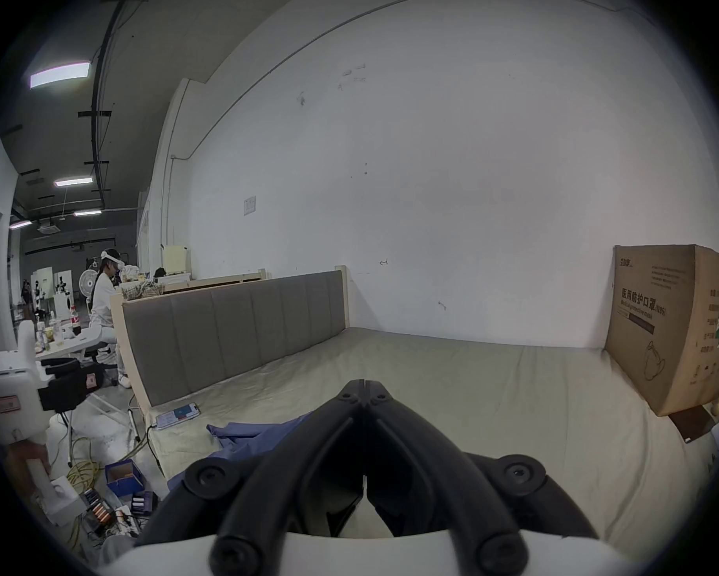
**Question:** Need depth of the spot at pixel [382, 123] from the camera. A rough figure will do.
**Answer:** 112 centimeters from the camera.

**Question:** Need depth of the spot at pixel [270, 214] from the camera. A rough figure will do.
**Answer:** 173 centimeters from the camera.

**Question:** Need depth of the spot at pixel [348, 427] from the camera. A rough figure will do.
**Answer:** 8 centimeters from the camera.

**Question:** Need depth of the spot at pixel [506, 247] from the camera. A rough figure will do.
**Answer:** 90 centimeters from the camera.

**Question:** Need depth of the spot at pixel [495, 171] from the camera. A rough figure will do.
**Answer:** 86 centimeters from the camera.

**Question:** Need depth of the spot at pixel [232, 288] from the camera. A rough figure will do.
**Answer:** 76 centimeters from the camera.

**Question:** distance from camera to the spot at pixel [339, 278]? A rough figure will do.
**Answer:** I'd say 133 centimeters.

